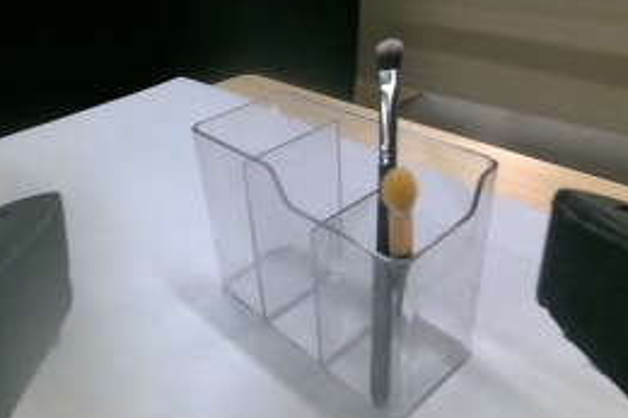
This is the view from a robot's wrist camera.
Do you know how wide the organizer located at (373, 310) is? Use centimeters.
13.0

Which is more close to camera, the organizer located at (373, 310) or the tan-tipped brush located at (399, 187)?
tan-tipped brush

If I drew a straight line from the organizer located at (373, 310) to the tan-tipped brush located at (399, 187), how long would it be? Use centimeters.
7.5

